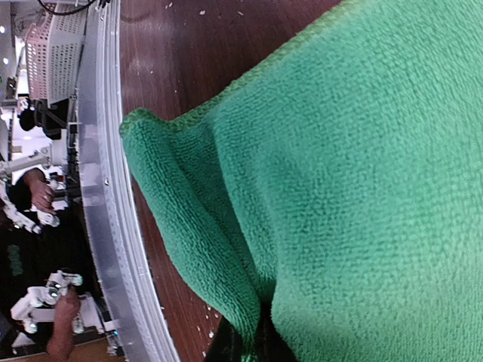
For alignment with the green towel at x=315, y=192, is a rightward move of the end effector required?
Yes.
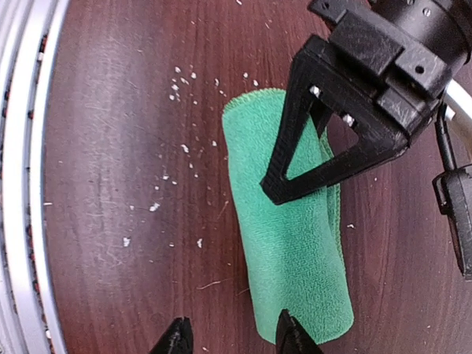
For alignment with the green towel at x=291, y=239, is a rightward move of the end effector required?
Yes.
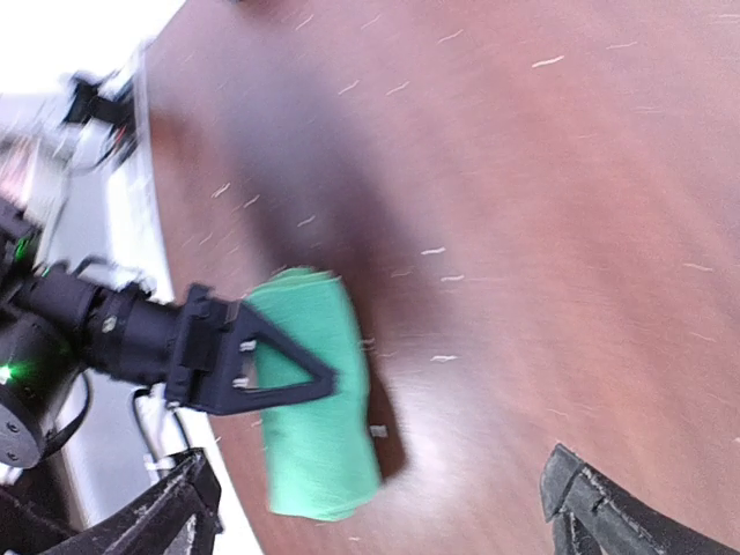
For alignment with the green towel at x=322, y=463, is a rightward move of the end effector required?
No.
